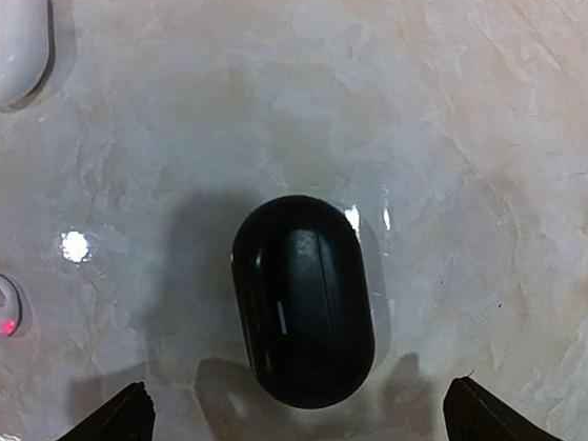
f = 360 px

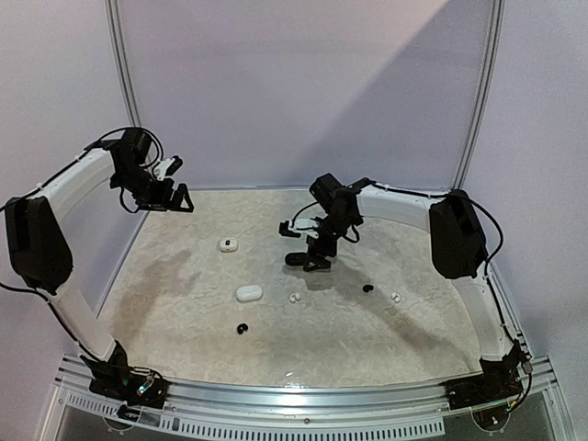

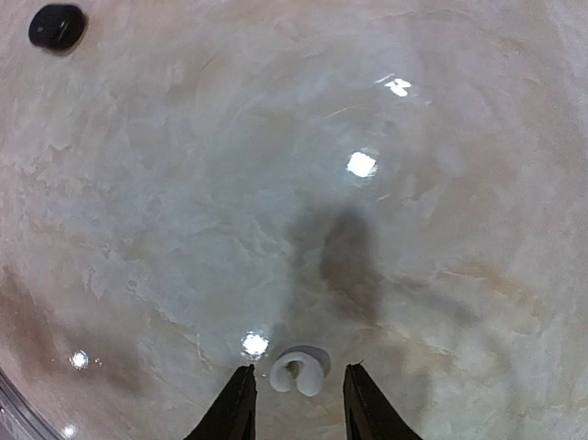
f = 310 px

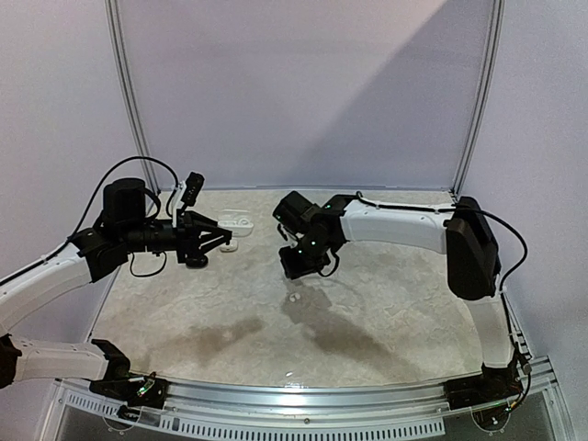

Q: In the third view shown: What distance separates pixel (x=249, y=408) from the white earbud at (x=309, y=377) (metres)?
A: 0.080 metres
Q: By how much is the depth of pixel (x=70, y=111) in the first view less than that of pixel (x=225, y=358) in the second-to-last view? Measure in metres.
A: 0.041 metres
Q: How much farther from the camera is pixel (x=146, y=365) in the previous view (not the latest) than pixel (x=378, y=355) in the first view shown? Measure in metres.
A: 0.049 metres
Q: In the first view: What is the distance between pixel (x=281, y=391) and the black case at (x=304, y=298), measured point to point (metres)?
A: 0.030 metres
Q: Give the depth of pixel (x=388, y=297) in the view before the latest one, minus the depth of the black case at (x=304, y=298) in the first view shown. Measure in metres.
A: 0.047 metres
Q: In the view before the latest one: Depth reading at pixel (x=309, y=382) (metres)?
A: 0.152 metres
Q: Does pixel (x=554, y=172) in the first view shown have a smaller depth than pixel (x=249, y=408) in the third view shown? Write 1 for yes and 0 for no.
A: 0
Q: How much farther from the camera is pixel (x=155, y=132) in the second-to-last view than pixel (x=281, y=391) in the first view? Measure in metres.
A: 0.064 metres
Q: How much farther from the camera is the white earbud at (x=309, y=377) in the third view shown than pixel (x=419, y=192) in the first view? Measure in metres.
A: 0.027 metres
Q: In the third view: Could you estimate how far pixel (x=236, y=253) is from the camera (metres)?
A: 0.156 metres
